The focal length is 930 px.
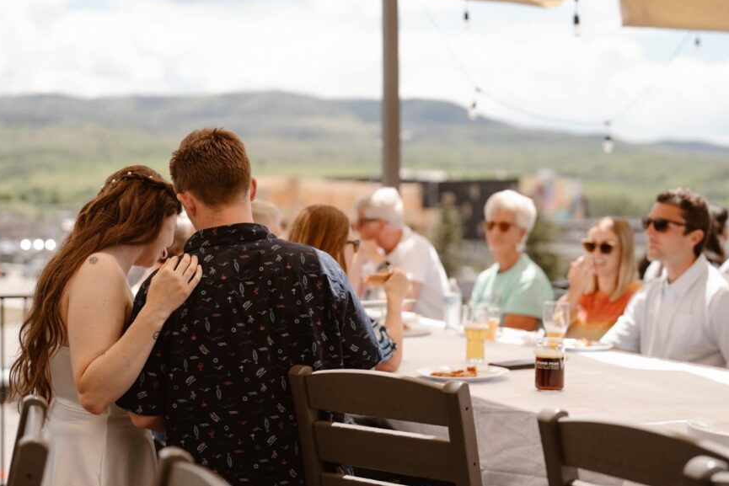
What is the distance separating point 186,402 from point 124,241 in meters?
0.40

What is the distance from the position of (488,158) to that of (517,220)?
61939mm

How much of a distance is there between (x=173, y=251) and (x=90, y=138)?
1957 inches

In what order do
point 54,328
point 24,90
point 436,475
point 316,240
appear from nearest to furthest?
1. point 436,475
2. point 54,328
3. point 316,240
4. point 24,90

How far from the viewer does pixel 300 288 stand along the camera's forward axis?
1.84 metres

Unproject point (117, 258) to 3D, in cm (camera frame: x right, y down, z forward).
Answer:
(-54, 3, 201)

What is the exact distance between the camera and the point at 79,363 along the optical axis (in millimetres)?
1869

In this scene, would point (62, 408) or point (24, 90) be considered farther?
point (24, 90)

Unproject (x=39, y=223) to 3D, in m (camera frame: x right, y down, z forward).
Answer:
(-16.66, -0.99, 46.98)

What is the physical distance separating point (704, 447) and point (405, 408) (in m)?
0.57

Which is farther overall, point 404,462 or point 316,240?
point 316,240

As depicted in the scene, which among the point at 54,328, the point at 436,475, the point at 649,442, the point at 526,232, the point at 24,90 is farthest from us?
the point at 24,90

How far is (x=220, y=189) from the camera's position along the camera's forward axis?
1860 mm

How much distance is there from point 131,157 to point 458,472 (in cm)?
5175

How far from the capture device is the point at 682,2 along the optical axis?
4.60 m

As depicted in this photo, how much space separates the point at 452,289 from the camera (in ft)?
12.0

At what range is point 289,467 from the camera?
1.85 meters

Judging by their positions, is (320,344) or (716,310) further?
(716,310)

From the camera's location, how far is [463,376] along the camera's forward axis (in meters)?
2.48

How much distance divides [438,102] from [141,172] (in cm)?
6136

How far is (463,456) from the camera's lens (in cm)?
161

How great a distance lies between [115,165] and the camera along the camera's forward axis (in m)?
48.7

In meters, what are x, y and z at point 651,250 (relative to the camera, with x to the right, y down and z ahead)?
(0.99, 0.03, 3.23)
